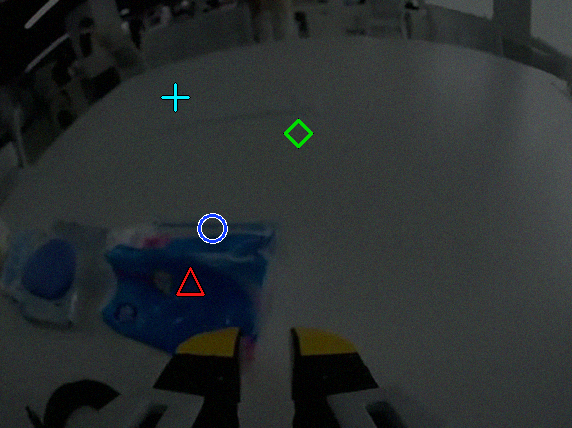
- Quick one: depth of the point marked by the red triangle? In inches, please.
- The depth at the point marked by the red triangle is 6.4in.
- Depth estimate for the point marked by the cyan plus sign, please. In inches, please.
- The point marked by the cyan plus sign lies at roughly 18.7in from the camera.
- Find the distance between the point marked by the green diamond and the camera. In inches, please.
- The depth at the point marked by the green diamond is 11.6in.
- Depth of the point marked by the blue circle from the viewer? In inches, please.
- Along the camera's viewing axis, the point marked by the blue circle is 8.3in out.
